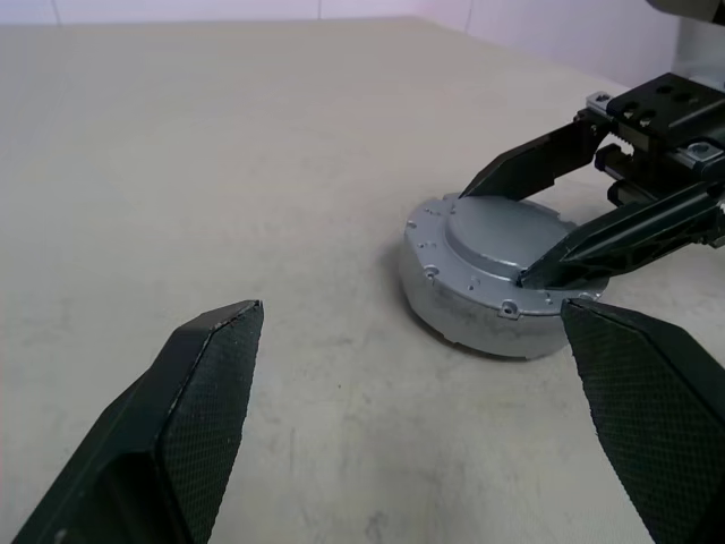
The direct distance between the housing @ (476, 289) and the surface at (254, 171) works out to 18.8 cm.
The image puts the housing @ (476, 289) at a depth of 17.5 cm.
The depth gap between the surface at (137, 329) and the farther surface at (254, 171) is 11.5 cm.
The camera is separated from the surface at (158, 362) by 6.9 cm.
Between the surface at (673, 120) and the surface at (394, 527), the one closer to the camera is the surface at (394, 527).
